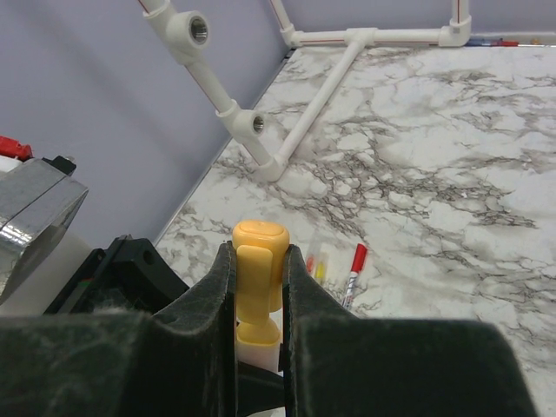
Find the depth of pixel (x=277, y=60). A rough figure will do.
84 cm
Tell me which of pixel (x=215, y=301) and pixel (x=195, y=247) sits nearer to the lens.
Pixel (x=215, y=301)
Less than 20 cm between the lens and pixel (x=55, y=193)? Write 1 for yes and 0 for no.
1
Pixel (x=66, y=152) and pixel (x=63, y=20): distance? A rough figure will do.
19 cm
